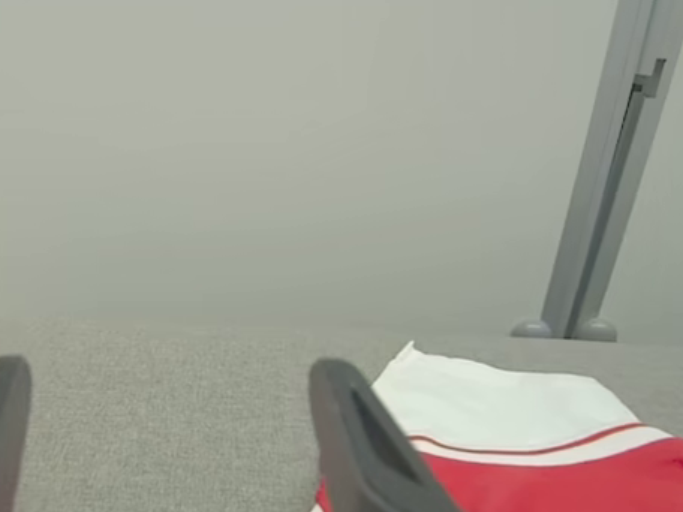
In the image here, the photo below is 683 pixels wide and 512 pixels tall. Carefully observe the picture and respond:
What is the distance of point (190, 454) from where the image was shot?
331mm

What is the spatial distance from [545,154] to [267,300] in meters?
0.299

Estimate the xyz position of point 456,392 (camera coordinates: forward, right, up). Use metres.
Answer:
(0.406, 0.061, -0.075)

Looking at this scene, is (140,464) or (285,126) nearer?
(140,464)

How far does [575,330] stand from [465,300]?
0.128 meters

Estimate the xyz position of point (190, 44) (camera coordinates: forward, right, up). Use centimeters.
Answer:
(67.8, -13.8, 19.4)

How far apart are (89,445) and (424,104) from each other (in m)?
0.486

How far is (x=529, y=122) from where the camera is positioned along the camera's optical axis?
72.8 cm

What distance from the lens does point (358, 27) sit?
2.247 feet

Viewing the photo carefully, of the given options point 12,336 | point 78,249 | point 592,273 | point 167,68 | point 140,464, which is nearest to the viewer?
point 140,464

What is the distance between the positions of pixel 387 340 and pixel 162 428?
177 millimetres

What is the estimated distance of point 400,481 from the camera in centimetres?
8.2

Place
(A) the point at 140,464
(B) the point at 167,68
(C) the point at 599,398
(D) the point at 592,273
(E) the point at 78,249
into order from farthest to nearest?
(D) the point at 592,273 > (E) the point at 78,249 > (B) the point at 167,68 > (C) the point at 599,398 > (A) the point at 140,464

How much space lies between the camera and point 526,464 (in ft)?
1.118

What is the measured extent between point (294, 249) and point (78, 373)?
379mm

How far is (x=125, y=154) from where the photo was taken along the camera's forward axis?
0.710 meters

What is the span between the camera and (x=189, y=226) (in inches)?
29.14

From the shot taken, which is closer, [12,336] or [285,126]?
[12,336]

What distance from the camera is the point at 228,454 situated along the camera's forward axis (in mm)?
335

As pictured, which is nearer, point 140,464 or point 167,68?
point 140,464

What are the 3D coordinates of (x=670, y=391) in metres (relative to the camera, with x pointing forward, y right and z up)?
(0.440, 0.180, -0.077)

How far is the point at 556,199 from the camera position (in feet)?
2.482

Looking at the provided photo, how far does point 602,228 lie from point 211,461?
0.566m
